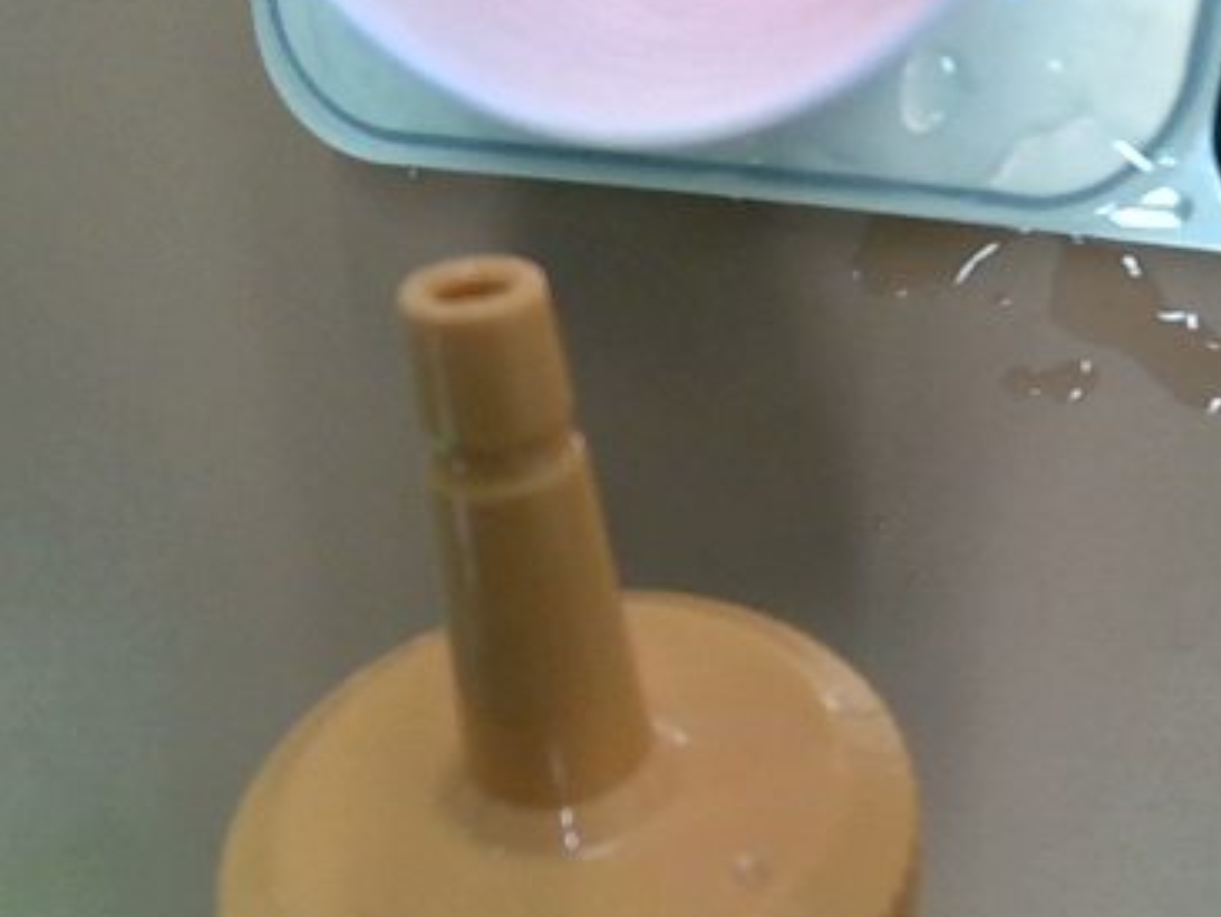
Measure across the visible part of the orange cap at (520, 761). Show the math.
Actual span ≈ 4.9 cm
Endpoints: (250, 790), (892, 722)
Apparent span = sqrt((892 - 250)^2 + (790 - 722)^2) = 646 px
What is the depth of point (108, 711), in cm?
32.9
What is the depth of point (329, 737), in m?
0.100
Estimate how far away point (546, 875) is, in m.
0.089
